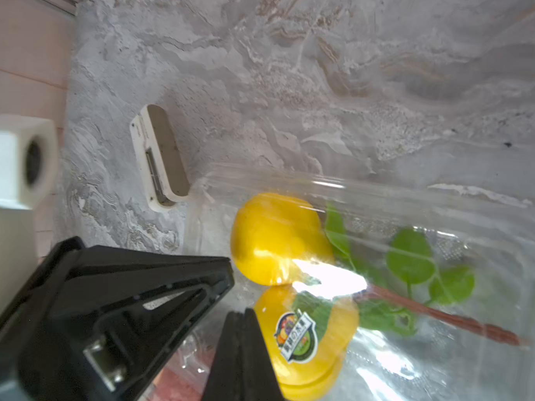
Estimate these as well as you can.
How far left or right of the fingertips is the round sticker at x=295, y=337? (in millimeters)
right by 26 millimeters

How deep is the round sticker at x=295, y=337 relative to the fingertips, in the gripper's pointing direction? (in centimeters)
around 2.0 centimeters

